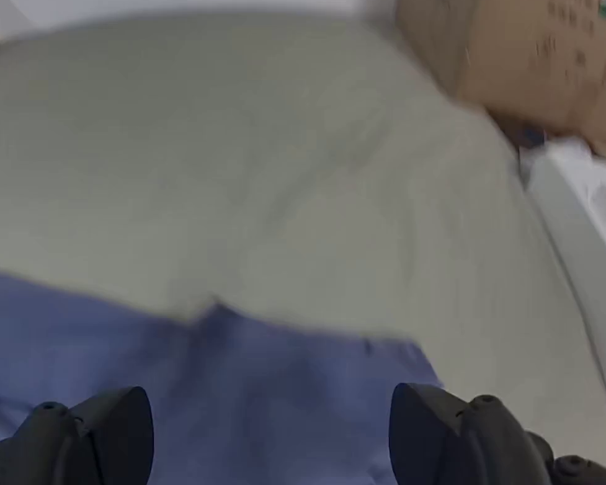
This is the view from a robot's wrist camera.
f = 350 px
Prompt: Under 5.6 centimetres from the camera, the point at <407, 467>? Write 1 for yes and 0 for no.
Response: 0

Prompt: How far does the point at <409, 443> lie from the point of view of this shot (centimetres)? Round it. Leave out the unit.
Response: 10

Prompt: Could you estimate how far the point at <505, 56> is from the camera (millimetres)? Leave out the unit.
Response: 486

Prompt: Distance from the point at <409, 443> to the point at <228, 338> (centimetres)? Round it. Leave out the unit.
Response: 17

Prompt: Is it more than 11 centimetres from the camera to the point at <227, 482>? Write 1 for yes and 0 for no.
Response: 1

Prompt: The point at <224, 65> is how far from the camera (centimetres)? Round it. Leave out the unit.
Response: 60

